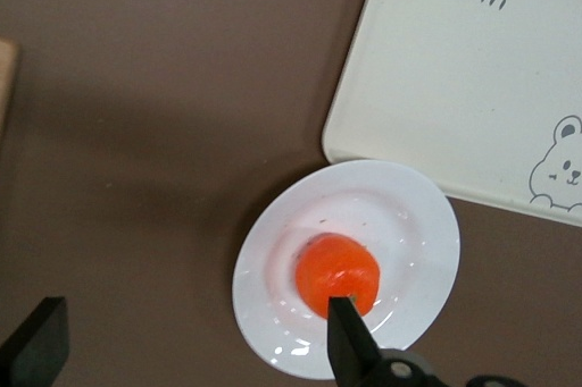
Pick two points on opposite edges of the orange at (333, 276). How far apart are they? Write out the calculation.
Actual size ≈ 7.3 cm
Edges: (294, 276), (379, 276)
Apparent size = 379 - 294 = 85 px
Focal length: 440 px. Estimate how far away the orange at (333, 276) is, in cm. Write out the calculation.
Distance from the camera = focal length · actual size / apparent size = 440 · 7.3 / 85 = 37.8 cm
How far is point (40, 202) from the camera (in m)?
0.354
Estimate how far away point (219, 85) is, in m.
0.364
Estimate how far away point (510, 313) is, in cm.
50.2
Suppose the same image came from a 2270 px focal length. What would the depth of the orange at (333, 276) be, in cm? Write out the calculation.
Distance from the camera = focal length · actual size / apparent size = 2270 · 7.3 / 85 = 195.0 cm
